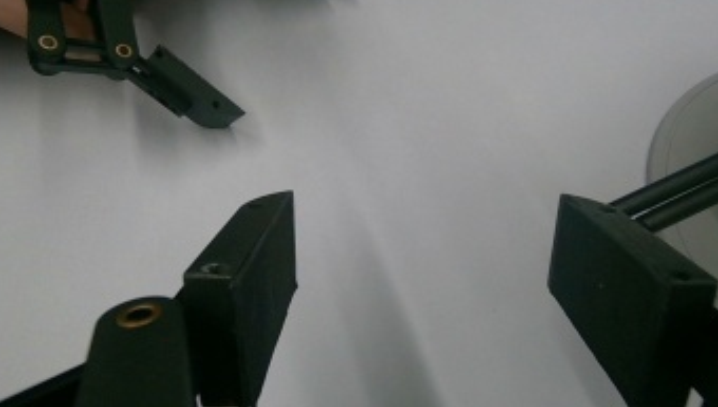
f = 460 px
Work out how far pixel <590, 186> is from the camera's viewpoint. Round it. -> Approximately 18 centimeters
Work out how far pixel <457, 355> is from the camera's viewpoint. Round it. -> Approximately 15 centimeters
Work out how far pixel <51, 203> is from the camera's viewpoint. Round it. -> Approximately 20 centimeters
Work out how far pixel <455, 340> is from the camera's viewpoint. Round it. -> Approximately 16 centimeters
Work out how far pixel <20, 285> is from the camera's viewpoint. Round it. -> Approximately 18 centimeters
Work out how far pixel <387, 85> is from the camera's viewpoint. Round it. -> Approximately 21 centimeters
